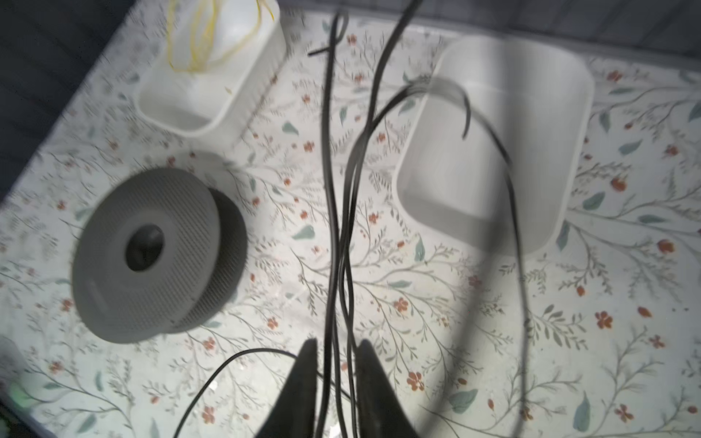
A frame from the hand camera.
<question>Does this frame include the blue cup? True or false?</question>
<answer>false</answer>
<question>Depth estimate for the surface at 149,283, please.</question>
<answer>around 28.2 cm</answer>
